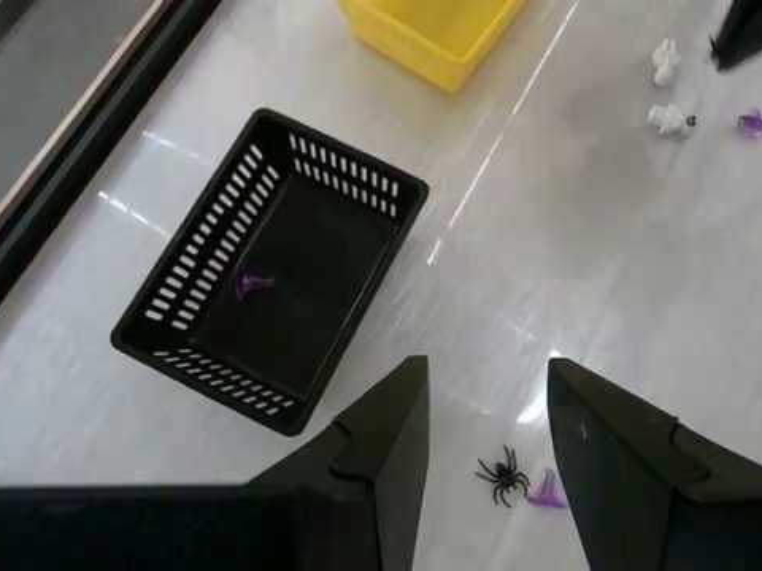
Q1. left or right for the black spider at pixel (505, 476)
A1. right

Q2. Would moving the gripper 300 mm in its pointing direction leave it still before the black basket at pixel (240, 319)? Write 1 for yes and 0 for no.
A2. 0

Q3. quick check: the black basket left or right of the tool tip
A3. left

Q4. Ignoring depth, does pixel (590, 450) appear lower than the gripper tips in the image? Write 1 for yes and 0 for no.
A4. 1

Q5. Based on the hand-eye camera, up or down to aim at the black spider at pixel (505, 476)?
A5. down

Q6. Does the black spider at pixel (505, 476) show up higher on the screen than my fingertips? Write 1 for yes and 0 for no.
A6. 0

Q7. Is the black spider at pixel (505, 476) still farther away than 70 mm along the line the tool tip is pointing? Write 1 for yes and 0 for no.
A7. 1

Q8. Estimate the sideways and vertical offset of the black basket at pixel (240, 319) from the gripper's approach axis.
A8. left: 137 mm and down: 70 mm

